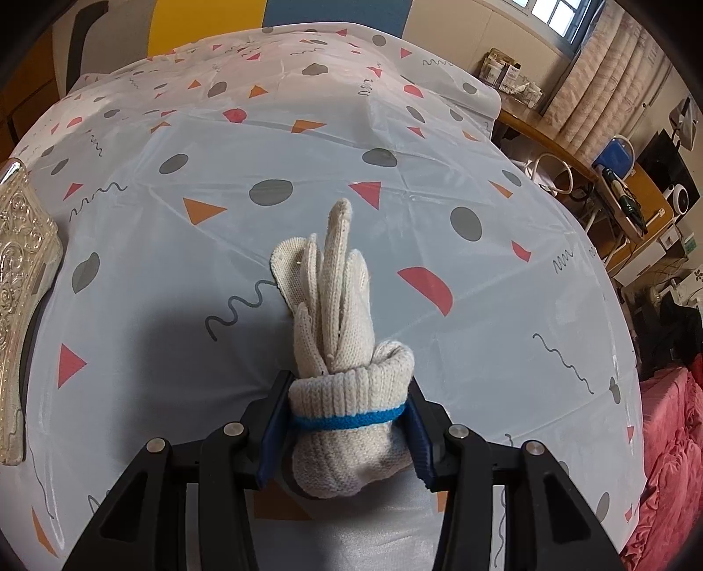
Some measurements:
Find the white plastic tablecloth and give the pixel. <308, 145>
